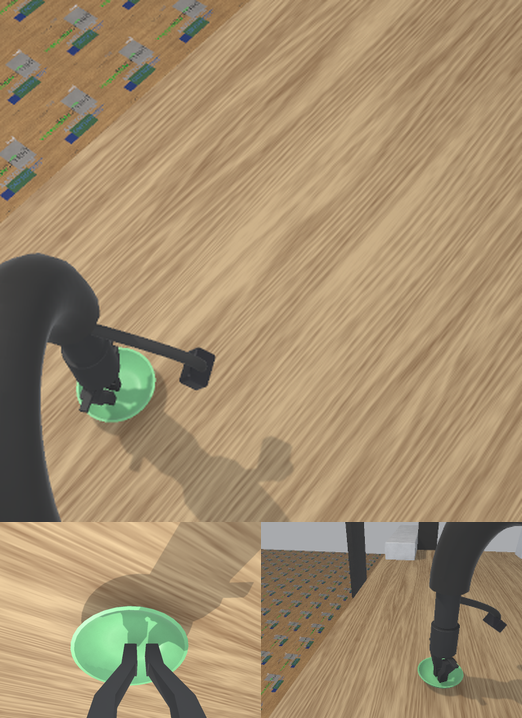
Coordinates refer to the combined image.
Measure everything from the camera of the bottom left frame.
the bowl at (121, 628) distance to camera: 14.8 cm
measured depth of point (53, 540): 10.5 cm
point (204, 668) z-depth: 19.6 cm
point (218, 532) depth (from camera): 10.5 cm
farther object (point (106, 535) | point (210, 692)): point (210, 692)
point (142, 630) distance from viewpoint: 15.0 cm
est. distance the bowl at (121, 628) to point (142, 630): 1.9 cm
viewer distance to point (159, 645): 16.2 cm
